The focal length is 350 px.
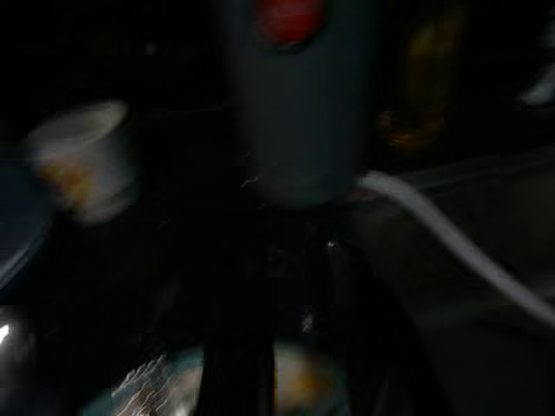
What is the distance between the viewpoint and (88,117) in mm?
322

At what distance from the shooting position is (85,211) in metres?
0.330

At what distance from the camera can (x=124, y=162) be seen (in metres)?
0.348

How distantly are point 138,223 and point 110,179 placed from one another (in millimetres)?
54

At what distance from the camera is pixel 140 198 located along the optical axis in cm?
35.0

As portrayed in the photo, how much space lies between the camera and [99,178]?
330 mm

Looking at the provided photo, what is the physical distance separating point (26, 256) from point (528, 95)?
567mm

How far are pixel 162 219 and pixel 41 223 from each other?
10.1cm

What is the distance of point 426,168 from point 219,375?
14.13 inches

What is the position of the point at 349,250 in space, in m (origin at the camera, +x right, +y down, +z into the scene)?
(0.019, 0.013, 0.100)

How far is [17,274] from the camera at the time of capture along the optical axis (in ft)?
0.931

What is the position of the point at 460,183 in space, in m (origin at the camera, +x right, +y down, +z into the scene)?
(0.189, -0.024, 0.369)

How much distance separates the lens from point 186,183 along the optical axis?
359 millimetres

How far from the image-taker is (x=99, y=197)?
0.333 meters

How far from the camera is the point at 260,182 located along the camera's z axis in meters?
0.349

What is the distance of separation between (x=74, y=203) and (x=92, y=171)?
3.5 centimetres

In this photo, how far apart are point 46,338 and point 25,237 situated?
99mm

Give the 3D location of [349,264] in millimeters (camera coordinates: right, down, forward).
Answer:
(17, 15, 89)
